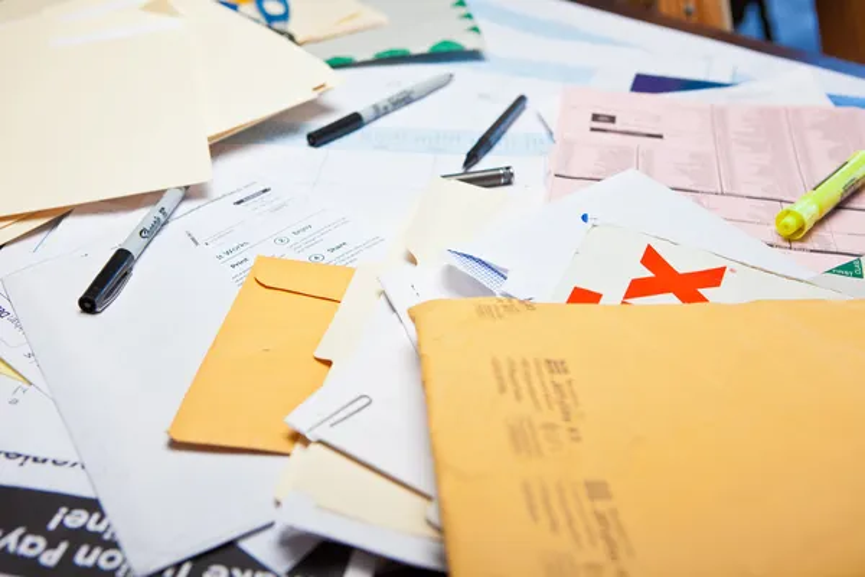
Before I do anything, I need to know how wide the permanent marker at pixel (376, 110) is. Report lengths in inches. about 0.4 inches
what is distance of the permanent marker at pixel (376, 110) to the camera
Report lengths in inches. about 32.6 inches
